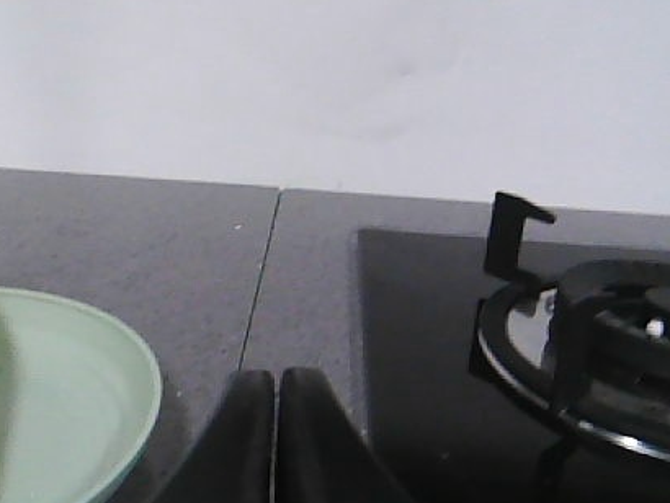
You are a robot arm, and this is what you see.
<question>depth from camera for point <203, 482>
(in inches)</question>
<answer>3.3</answer>
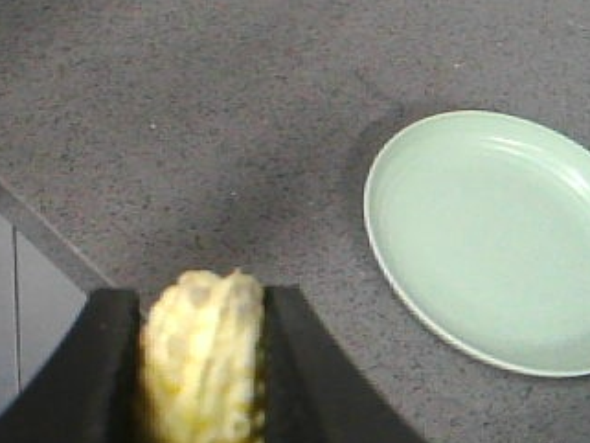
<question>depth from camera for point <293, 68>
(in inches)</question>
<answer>26.6</answer>
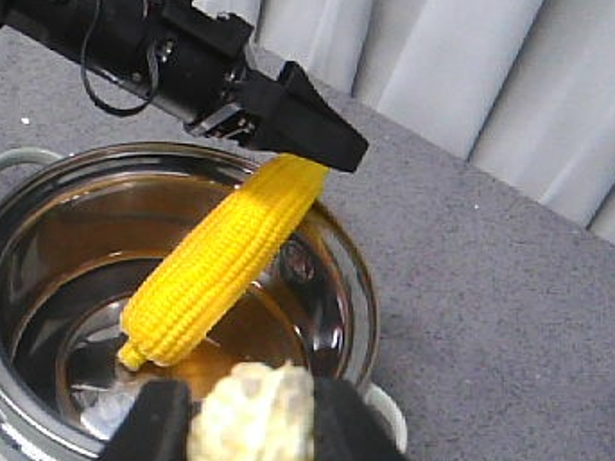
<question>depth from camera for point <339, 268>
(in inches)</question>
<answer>21.6</answer>
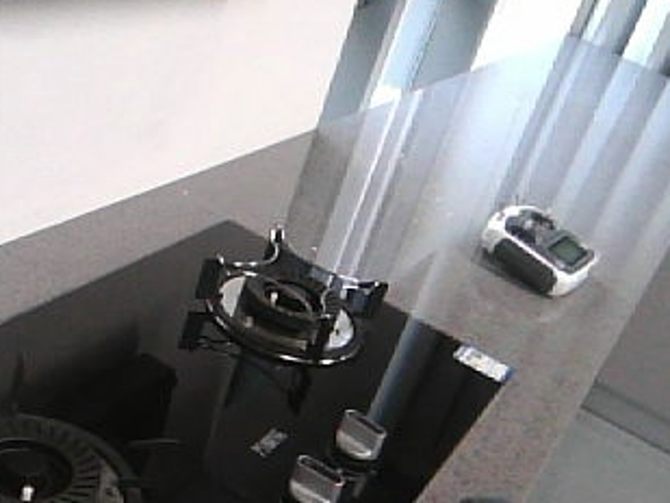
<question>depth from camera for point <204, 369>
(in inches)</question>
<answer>39.1</answer>
